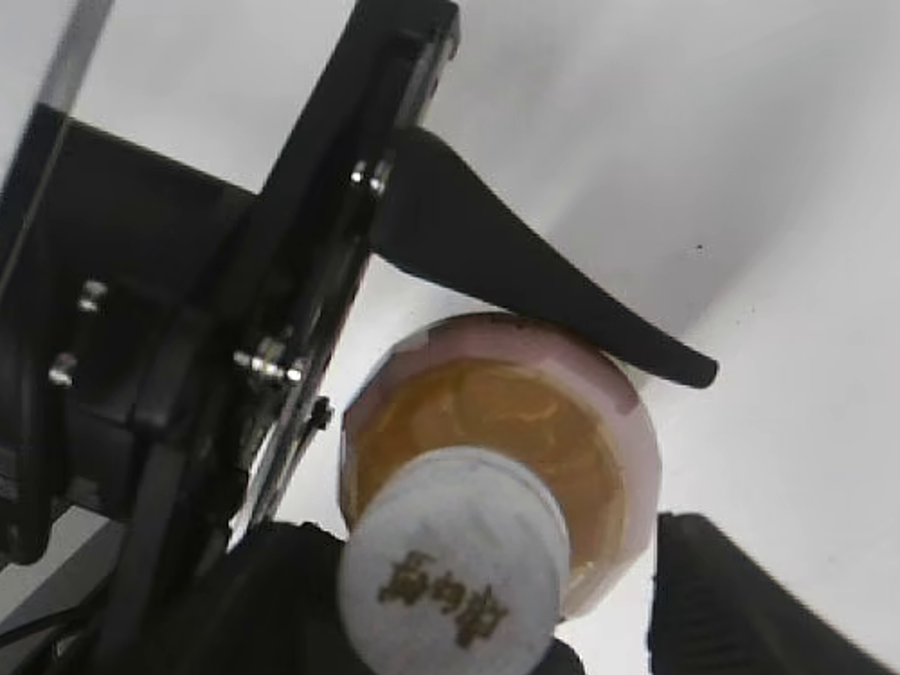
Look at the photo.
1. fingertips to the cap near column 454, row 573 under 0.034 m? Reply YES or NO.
YES
